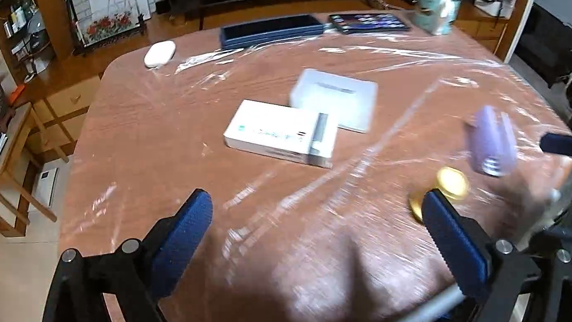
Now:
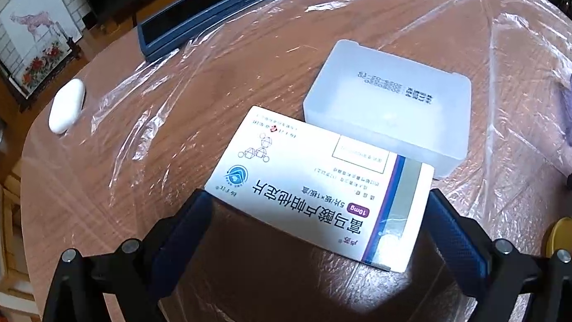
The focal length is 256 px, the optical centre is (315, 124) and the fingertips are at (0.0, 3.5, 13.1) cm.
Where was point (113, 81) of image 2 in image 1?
[197, 51]
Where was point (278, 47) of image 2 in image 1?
[296, 63]
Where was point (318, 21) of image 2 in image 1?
[323, 56]
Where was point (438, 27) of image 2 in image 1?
[394, 74]
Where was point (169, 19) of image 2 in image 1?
[240, 30]
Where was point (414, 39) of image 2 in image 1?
[371, 76]
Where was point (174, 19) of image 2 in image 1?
[244, 32]
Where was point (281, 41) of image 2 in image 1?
[299, 60]
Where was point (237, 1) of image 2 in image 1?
[282, 34]
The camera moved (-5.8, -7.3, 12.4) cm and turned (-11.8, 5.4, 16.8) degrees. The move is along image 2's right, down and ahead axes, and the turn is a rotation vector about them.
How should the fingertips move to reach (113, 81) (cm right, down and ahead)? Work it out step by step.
In image 1: (197, 51)
Lens distortion: too large to triangulate
Depth ≈ 17.0 cm
Right of the camera ≈ -17.7 cm
Down from the camera ≈ -3.8 cm
From the fingertips = (right, down, depth) − fingertips = (-17.7, -3.8, 17.0) − (0.0, 3.5, 13.1) = (-17.7, -7.3, 3.9) cm
Is that point where the fingertips would close? no
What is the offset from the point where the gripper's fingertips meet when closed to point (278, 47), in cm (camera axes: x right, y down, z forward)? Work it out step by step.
In image 1: (296, 63)
Lens distortion: small
Corrected for the turn = (296, 63) rotated by (11.8, -5.4, -16.8) degrees = (243, 16)
Shift in x = 243 − 278 = -35 px
Pixels from centre = 243 − 315 = -72 px
Depth = (focal length × move right − pixels from centre × move ahead) / shift = (256 × (-5.8) − (-72) × 12.4) / (-35) = (-1484.8 − (-892.8)) / (-35) = -592 / (-35) = 16.9 cm
Right of the camera ≈ -2.5 cm
Down from the camera ≈ -5.2 cm
From the fingertips = (right, down, depth) − fingertips = (-2.5, -5.2, 16.9) − (0.0, 3.5, 13.1) = (-2.5, -8.7, 3.8) cm
Is that point where the fingertips would close? no
